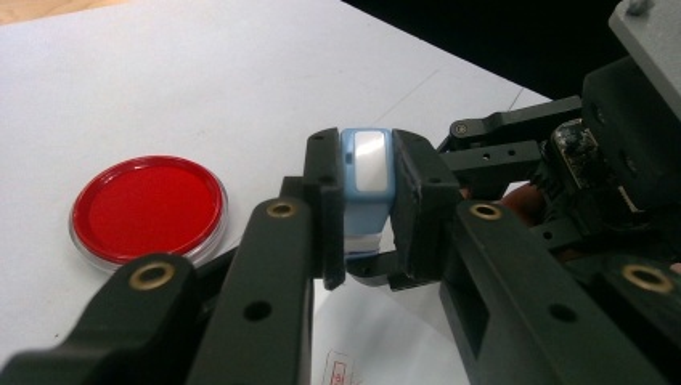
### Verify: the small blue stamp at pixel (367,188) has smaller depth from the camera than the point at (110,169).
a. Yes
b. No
a

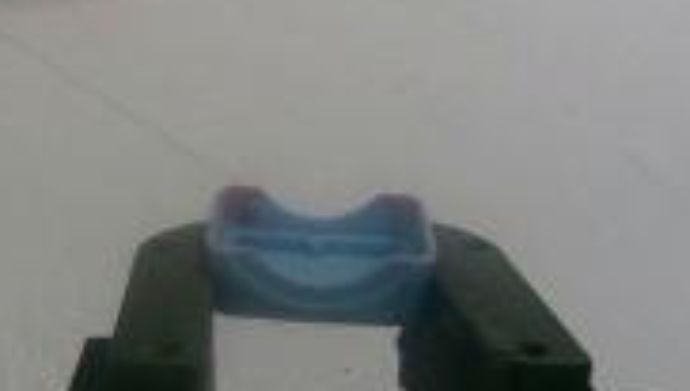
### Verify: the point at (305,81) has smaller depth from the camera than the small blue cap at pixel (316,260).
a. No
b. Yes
a

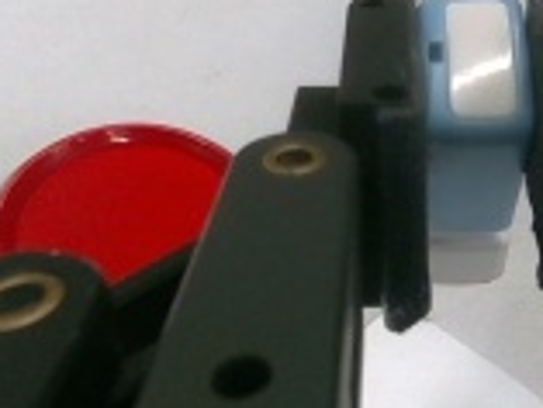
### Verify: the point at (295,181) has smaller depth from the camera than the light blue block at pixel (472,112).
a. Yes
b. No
a

